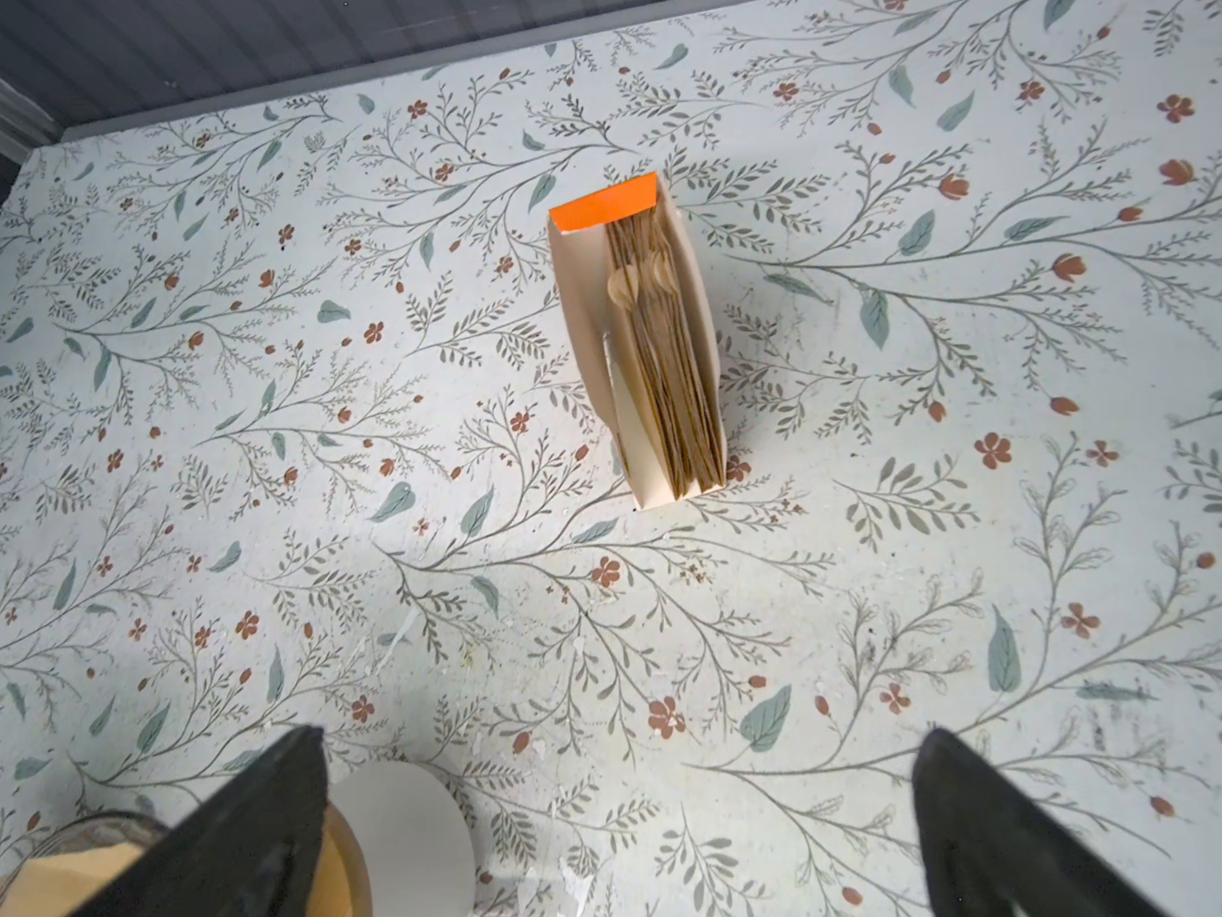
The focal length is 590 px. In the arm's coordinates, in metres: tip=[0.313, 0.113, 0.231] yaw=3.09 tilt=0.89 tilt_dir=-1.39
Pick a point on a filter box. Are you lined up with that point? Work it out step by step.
Filter box: at (583, 339)
Where the gripper would land, going straight down: (735, 708)
Gap right in the picture: about -0.048 m
Gap up in the picture: about 0.145 m
Picture right, in the arm's axes = (cos(yaw), sin(yaw)) = (cos(3.09), sin(3.09)) = (-0.999, 0.052)
Picture up, in the arm's axes = (-sin(yaw), cos(yaw)) = (-0.052, -0.999)
Move = gap right * picture right + gap up * picture up = -0.048 * (-0.999, 0.052) + 0.145 * (-0.052, -0.999) = (0.040, -0.147) m
New position = tip + move = (0.313, 0.113) + (0.040, -0.147) = (0.353, -0.034) m
Length of the move = sqrt(0.040^2 + (-0.147)^2) = 0.152 m
Lined up (within 0.02 m)? 0.152 >= 0.02, so no
